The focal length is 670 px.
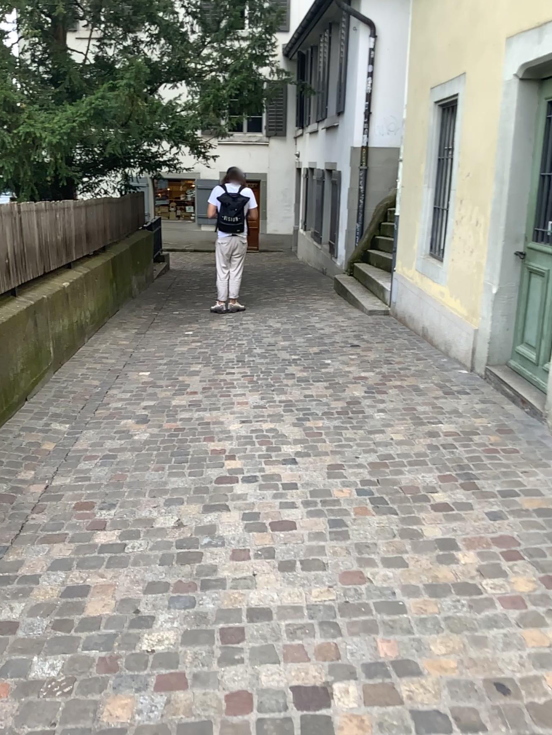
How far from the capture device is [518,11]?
14.0 ft

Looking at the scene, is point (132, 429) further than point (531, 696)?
Yes

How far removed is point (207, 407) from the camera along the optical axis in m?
4.55

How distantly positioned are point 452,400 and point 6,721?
3.33 meters

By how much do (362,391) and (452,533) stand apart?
204cm

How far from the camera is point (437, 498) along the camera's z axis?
10.1ft

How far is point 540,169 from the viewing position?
14.6 ft

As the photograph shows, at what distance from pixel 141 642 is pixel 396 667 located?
0.79m

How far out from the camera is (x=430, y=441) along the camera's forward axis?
12.3 feet

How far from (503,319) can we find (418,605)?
300 cm

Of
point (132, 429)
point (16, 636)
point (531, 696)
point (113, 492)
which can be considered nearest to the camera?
point (531, 696)

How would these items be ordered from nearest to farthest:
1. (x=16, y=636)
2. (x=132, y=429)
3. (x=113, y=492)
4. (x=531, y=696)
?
(x=531, y=696) < (x=16, y=636) < (x=113, y=492) < (x=132, y=429)

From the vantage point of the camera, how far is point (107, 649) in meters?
2.10

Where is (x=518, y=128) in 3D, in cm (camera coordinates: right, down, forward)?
(164, -162, 451)

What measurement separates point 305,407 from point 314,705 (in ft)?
8.84

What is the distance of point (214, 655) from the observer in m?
2.05

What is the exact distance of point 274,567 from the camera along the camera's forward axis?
2536mm

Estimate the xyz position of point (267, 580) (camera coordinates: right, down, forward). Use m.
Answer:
(-0.03, 0.78, 2.45)

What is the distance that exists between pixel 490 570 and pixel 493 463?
1.05 meters

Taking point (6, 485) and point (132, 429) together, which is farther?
point (132, 429)

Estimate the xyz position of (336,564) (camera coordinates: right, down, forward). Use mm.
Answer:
(231, 750, 2548)

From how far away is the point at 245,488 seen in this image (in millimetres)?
3244

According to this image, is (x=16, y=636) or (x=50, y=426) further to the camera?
(x=50, y=426)
